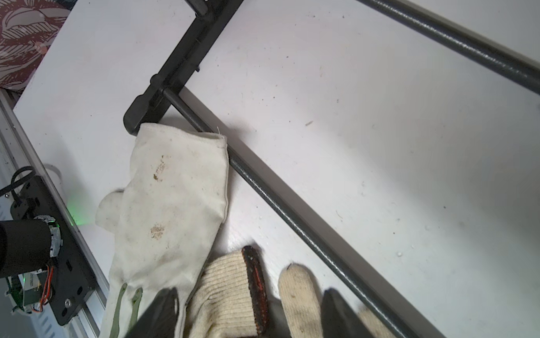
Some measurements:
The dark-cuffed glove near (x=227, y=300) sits 25 centimetres from the camera.
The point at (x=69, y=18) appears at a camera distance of 39 centimetres.
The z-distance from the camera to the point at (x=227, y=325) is 24 centimetres.
